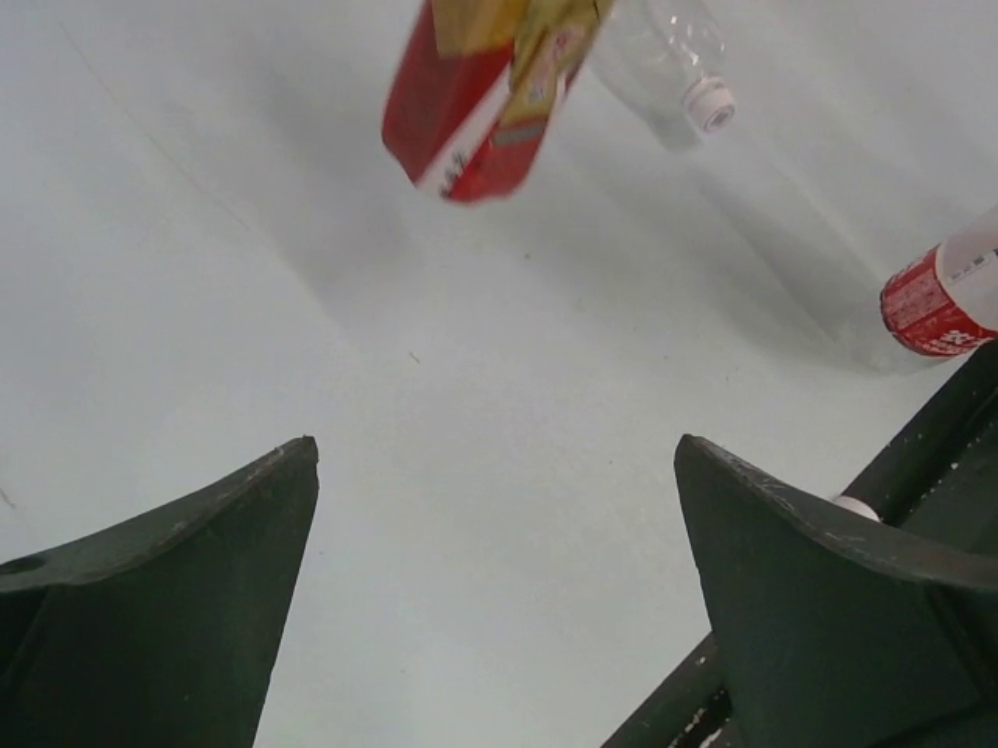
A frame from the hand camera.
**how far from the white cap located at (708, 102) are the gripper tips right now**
About 36.9 cm from the white cap located at (708, 102).

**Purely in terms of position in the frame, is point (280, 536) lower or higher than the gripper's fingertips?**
In the frame, point (280, 536) appears lower than the gripper's fingertips.

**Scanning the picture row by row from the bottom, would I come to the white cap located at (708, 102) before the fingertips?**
No.

